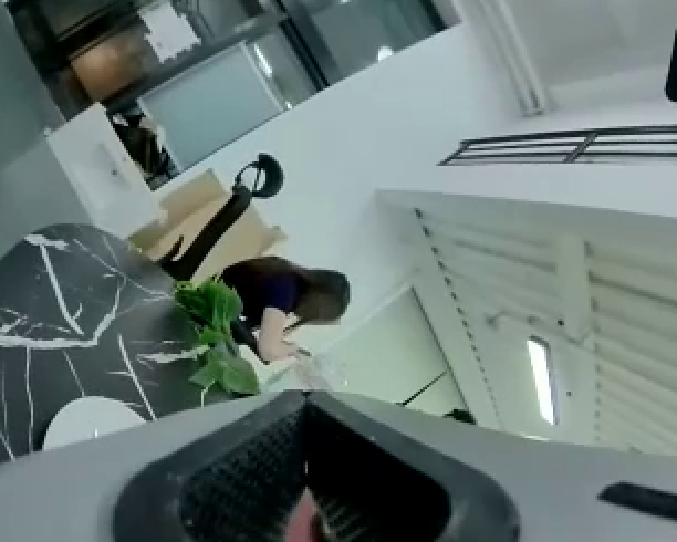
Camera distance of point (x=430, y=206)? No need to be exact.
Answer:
Around 10 feet.
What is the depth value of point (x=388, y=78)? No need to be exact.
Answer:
11 feet from the camera.
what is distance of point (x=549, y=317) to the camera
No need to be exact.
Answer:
It's roughly 9 feet from the lens.
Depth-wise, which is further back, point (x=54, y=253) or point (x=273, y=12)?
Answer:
Looks like point (x=273, y=12).
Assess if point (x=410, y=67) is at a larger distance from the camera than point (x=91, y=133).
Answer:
Yep.
